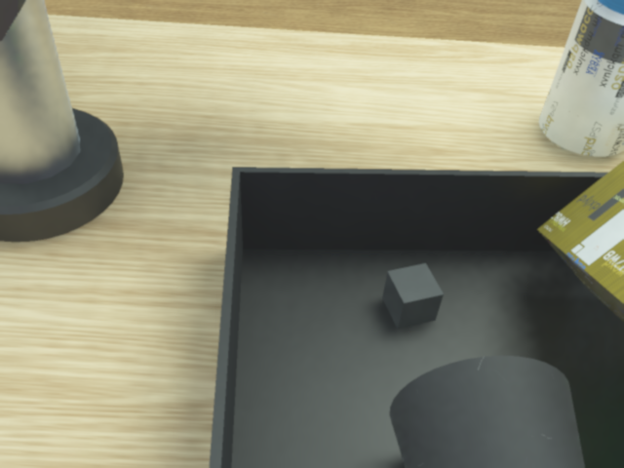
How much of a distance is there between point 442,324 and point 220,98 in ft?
1.006

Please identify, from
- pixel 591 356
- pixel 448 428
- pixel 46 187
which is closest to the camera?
pixel 448 428

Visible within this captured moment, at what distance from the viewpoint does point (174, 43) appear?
0.661m

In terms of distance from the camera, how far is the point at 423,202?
1.416 feet

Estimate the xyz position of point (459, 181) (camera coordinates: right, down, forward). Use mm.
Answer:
(97, -34, 420)

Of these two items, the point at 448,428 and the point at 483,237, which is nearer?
the point at 448,428

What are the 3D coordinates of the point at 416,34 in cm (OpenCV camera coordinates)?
(32.5, -61.9, 197.9)

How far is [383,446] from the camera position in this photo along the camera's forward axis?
1.172 ft

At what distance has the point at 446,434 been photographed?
11.12 inches

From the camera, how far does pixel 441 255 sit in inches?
18.22

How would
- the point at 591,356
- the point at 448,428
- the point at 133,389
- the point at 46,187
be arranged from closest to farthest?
the point at 448,428
the point at 133,389
the point at 591,356
the point at 46,187

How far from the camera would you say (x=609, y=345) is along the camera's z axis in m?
0.414

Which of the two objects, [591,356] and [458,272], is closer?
[591,356]

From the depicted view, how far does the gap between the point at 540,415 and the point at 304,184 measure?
0.674 feet

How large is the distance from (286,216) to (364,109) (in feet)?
0.656

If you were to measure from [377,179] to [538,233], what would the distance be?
0.432ft

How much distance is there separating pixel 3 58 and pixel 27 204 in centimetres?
9.9

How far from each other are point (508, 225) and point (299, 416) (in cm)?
20.2

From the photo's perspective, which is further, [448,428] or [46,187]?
[46,187]

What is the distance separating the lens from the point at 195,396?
377 mm

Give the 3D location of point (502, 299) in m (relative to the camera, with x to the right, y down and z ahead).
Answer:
(0.131, 0.045, 0.437)

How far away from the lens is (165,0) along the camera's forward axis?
2.055 m

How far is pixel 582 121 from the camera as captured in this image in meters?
0.533
